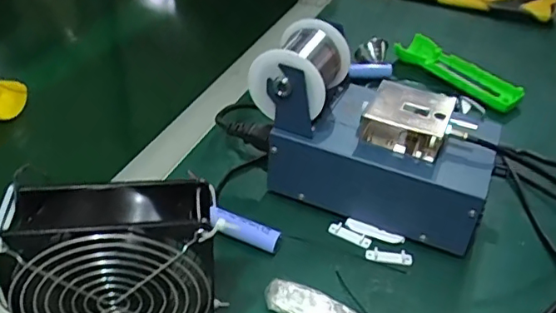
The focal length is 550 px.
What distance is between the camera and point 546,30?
700 mm

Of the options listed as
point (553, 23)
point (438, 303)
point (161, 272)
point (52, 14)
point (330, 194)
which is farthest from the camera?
point (52, 14)

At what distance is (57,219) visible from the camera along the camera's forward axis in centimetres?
32.1

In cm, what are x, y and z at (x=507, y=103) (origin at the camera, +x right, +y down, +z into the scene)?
(25.7, -5.9, 61.2)

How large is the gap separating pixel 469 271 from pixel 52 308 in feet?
1.02

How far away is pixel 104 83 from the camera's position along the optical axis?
3.756ft

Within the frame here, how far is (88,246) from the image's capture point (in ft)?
0.99

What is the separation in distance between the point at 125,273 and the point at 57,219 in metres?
0.05

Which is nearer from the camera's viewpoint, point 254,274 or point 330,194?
point 254,274

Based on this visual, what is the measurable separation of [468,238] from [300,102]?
171mm

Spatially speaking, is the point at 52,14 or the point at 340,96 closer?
the point at 340,96

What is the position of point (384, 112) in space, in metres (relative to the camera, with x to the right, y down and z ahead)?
(0.087, -0.036, 0.446)

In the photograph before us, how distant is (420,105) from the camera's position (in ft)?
1.49

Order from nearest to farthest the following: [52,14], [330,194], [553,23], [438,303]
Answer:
[438,303]
[330,194]
[553,23]
[52,14]

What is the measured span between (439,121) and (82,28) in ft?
2.86

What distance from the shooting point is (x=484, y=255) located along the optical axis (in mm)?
452

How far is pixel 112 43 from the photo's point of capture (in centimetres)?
111.4

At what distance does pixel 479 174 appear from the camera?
0.42 metres

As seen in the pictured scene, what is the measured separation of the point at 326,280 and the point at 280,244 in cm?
4.6

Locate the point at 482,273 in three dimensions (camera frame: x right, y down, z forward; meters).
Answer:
(0.164, 0.094, 0.439)

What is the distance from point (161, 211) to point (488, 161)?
0.846 feet

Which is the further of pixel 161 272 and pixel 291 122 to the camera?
pixel 291 122

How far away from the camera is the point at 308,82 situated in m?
0.42
